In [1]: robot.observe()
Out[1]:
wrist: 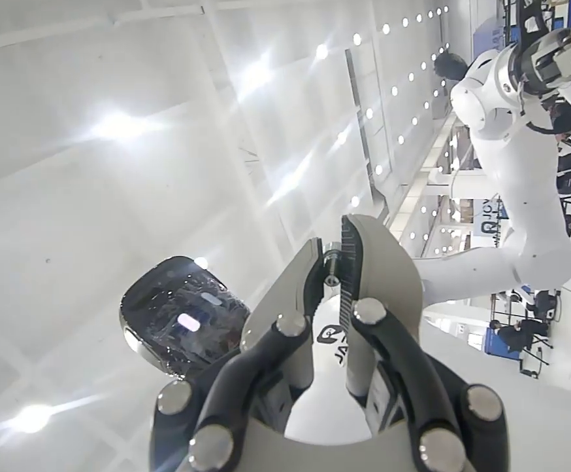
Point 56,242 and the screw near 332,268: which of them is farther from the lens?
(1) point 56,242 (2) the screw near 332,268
1
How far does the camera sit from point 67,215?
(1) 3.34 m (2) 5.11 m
1
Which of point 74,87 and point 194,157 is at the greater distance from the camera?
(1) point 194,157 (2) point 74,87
1
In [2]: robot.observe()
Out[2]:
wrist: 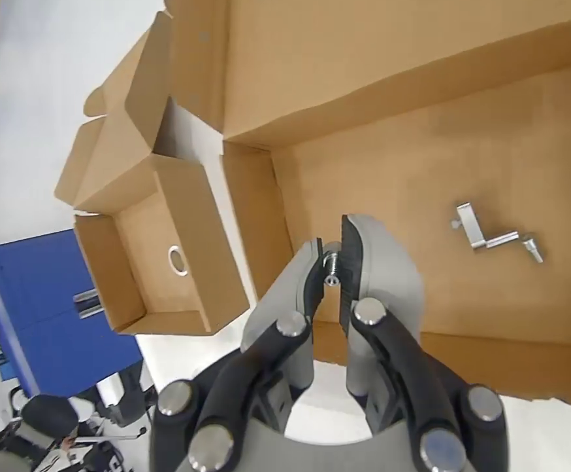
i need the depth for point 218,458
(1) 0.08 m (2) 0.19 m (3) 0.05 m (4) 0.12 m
3
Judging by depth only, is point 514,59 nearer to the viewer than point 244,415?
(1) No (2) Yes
1
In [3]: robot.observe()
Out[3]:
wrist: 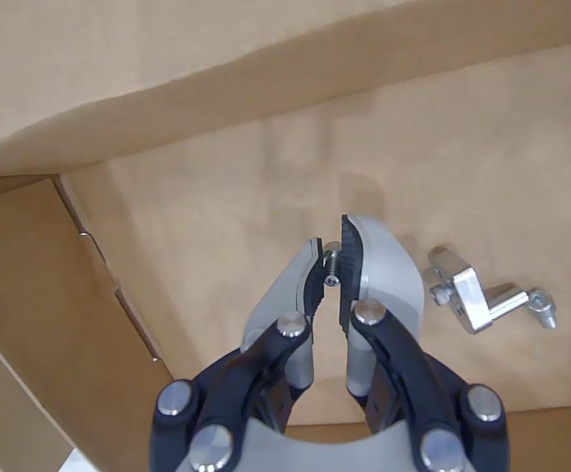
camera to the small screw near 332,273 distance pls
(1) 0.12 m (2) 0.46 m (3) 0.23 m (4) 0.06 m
1
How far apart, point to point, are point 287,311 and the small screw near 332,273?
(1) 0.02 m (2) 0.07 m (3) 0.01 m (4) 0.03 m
4
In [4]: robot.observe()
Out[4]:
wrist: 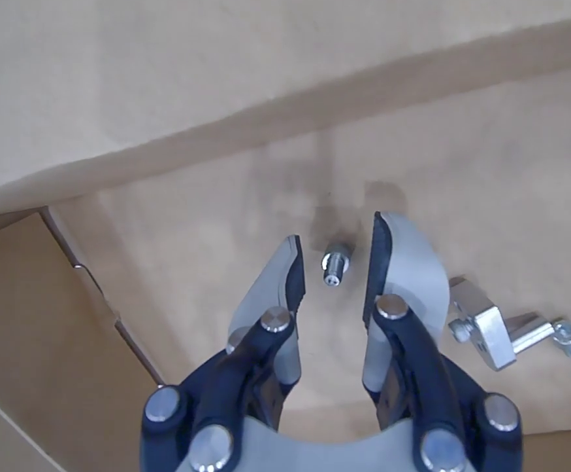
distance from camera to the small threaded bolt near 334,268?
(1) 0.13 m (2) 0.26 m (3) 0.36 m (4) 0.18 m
1
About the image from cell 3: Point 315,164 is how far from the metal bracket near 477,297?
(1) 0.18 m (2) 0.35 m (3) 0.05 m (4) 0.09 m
4
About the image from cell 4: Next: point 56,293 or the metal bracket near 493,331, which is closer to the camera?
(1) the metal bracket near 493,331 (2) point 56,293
1
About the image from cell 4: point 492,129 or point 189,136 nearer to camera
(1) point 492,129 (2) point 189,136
2
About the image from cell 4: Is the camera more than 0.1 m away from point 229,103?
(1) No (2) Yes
1
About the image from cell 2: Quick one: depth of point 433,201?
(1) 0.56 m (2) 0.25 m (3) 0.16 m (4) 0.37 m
2
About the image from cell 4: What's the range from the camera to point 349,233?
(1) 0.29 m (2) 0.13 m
2
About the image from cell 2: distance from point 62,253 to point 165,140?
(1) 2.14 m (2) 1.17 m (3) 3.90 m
2
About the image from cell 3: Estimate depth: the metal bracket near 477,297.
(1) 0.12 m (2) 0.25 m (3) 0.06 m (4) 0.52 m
1
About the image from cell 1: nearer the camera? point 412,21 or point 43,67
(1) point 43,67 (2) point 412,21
1
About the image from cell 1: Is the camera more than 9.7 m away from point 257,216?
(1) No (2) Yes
1
